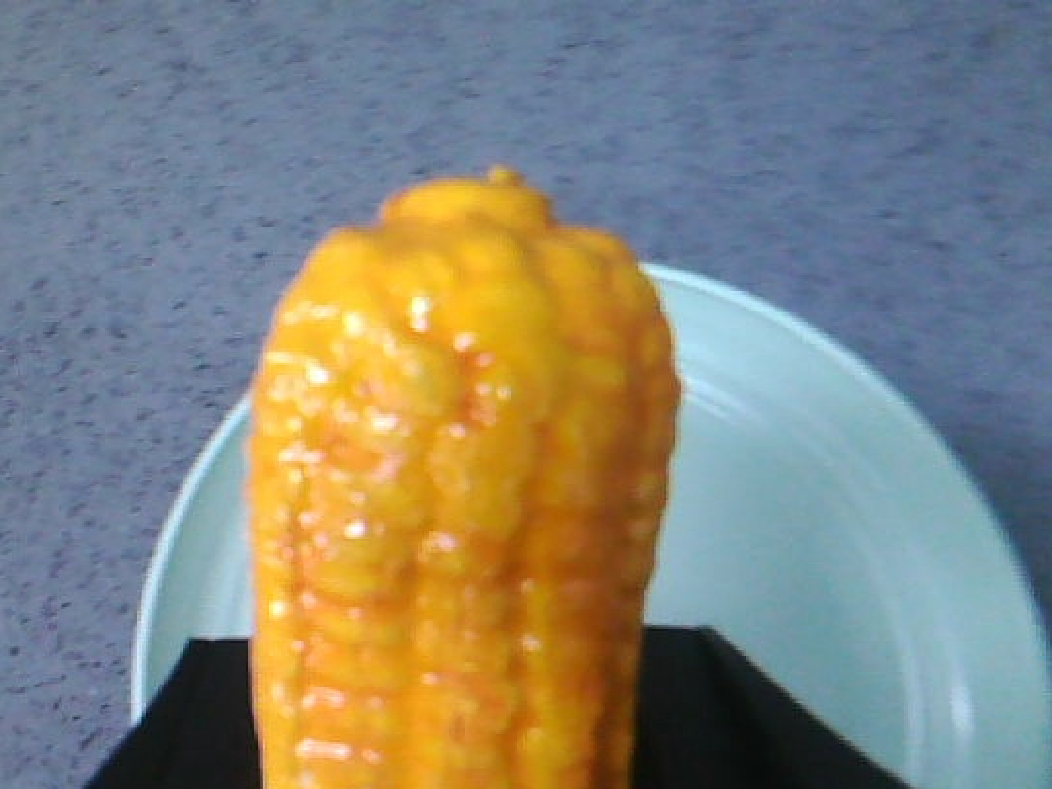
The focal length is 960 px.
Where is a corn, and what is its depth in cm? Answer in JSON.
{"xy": [465, 391], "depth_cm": 7.6}
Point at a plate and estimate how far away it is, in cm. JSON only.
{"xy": [830, 536], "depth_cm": 21.9}
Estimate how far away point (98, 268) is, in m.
0.30
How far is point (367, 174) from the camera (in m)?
0.29
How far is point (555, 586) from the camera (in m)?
0.08
